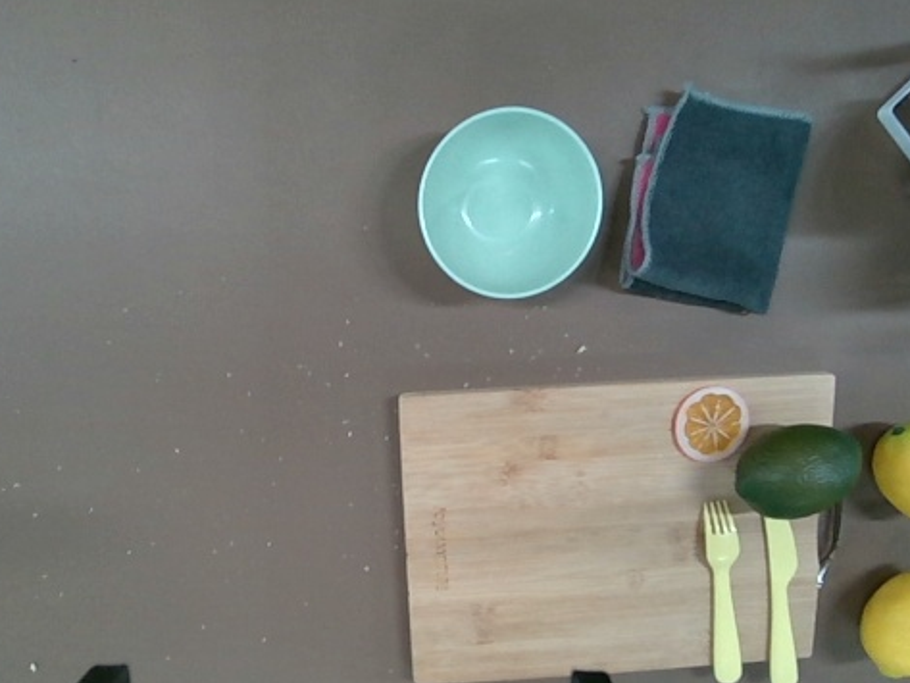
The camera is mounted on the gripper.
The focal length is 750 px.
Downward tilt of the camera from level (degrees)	81
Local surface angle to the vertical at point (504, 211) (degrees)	85
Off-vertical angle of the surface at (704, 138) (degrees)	85
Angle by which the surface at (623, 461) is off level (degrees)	0
